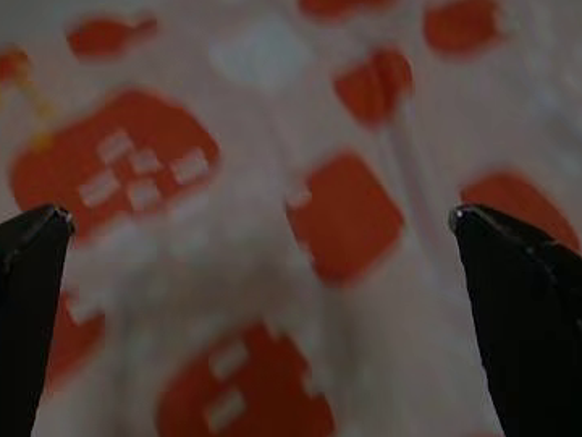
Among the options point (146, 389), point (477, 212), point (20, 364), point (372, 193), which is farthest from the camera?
point (372, 193)

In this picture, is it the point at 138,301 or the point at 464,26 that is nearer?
the point at 138,301

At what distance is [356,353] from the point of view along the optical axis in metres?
0.29

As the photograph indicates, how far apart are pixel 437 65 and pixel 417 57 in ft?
0.04

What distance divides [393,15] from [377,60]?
38mm

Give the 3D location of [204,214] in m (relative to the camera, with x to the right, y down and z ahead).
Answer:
(-0.039, -0.002, 0.299)

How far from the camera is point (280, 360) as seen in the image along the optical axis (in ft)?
0.91

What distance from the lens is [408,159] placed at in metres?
0.34

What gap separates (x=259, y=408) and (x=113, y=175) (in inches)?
4.71

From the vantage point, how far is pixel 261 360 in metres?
0.27

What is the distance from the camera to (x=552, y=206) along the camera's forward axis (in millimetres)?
334

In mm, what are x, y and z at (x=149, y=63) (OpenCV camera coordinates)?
(-77, -84, 347)

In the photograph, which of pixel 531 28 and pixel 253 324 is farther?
pixel 531 28

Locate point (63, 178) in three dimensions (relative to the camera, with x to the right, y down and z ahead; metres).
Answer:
(-0.102, -0.018, 0.289)

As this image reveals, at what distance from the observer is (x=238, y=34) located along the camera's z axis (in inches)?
14.92

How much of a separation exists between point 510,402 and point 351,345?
19.5cm

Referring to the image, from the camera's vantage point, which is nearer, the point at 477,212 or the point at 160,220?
the point at 477,212

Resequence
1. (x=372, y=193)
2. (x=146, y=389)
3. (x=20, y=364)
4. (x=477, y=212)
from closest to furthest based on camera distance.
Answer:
(x=20, y=364), (x=477, y=212), (x=146, y=389), (x=372, y=193)

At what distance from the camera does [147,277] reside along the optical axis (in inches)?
10.76

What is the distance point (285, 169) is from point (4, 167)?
0.13 metres

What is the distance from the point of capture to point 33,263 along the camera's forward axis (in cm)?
9.1

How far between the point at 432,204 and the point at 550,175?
0.06 m

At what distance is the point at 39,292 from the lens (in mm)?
94
